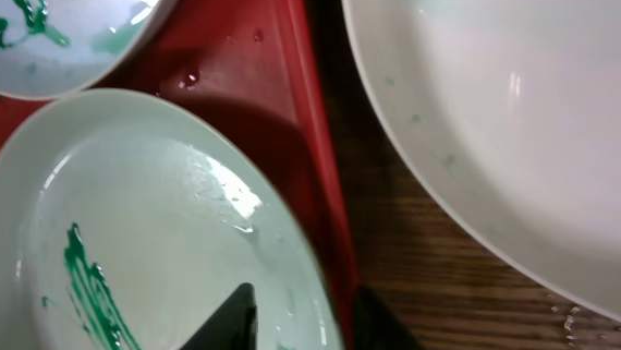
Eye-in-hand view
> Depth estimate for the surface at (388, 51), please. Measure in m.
About 0.100 metres.
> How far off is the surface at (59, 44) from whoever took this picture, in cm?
14.6 centimetres.
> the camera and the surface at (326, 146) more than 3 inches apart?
yes
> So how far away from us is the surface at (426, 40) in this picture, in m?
It's 0.103 metres away.
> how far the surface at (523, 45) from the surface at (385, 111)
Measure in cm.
About 4.2 centimetres apart.
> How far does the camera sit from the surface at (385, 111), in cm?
About 9.5 centimetres from the camera.
